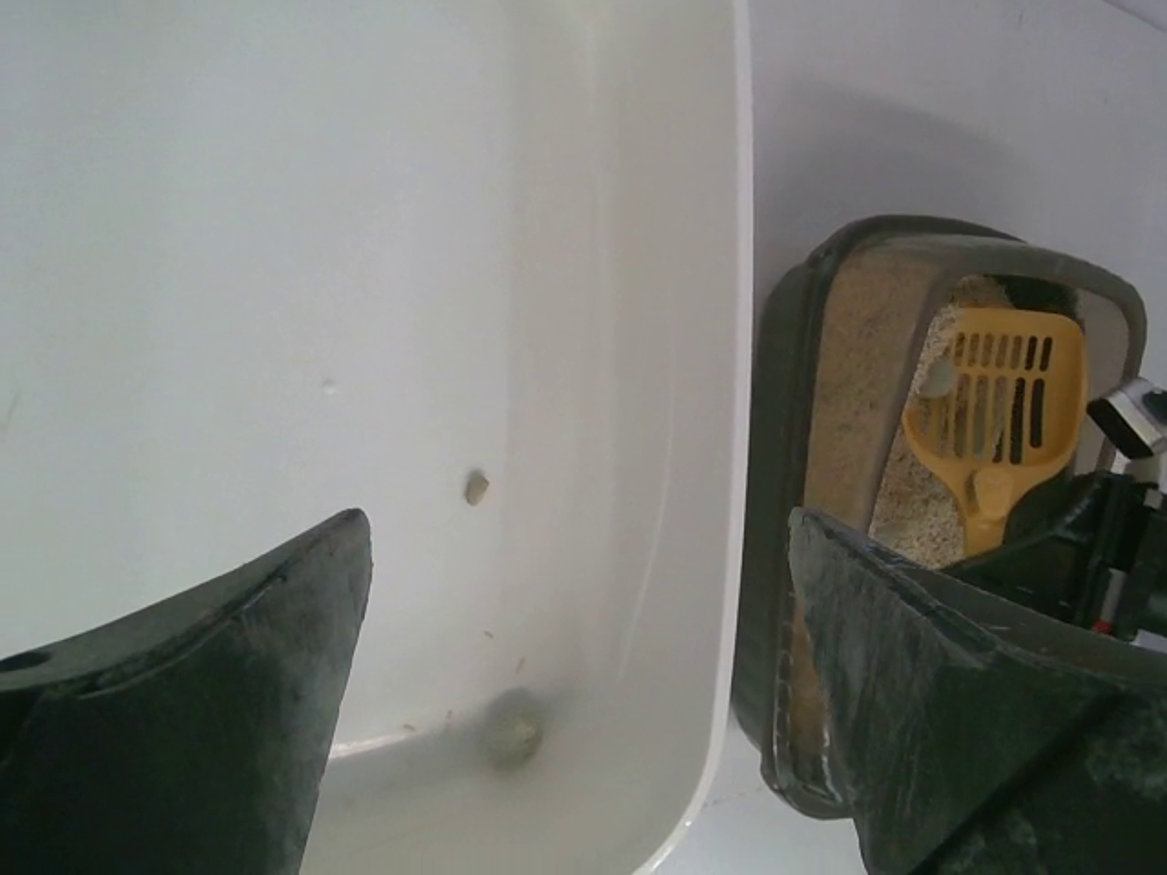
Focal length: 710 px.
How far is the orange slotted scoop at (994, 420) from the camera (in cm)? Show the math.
Real size ≈ 12.9 cm
Opposite edges: (952, 493), (1058, 315)
Size in pixels = √((1058 - 952)² + (493 - 315)²) = 207 px
Depth = focal length · real size / size in pixels = 710 · 12.9 / 207 = 44.2 cm
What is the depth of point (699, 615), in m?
0.336
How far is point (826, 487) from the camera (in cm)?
36.8
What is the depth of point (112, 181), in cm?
27.4
